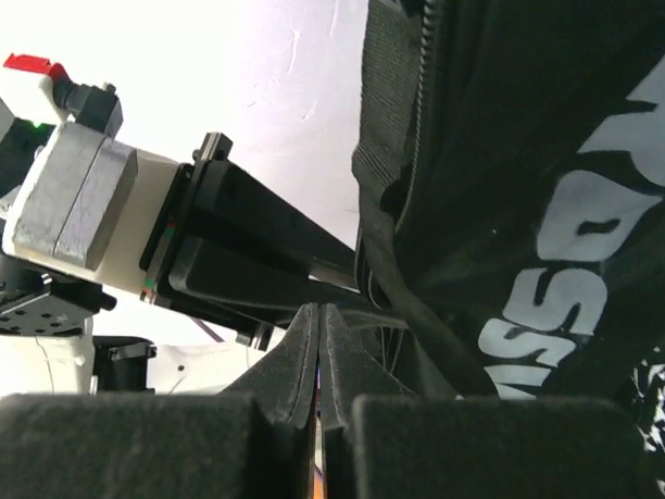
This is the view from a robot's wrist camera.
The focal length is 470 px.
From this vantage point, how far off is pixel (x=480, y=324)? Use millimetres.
I'd estimate 230 millimetres.
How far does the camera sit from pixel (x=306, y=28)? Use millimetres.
I'd estimate 678 millimetres.
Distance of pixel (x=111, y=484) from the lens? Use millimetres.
Approximately 30 millimetres.
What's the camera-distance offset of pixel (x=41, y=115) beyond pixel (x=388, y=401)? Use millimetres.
121 millimetres.
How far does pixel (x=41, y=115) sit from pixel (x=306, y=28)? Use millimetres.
They're about 594 millimetres apart.
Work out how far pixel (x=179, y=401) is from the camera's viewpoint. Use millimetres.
Looks like 34 millimetres.
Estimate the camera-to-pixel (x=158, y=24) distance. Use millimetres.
640 millimetres.
